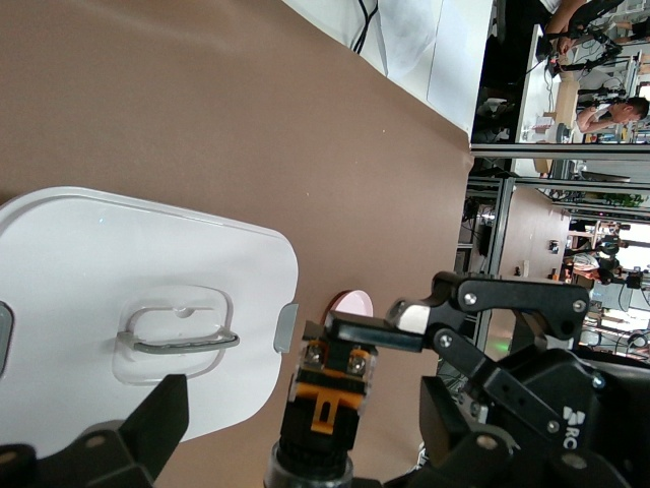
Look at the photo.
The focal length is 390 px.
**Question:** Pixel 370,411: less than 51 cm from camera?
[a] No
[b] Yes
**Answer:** a

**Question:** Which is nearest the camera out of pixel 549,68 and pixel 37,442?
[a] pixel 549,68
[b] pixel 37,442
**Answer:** b

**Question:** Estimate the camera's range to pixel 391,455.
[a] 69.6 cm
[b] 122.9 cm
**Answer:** b

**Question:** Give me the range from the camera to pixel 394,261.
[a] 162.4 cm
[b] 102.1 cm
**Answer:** b

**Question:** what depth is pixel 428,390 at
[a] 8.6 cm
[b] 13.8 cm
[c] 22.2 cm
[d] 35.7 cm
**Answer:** b

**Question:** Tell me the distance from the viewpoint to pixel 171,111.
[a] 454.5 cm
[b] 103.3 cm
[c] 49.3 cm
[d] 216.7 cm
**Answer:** c

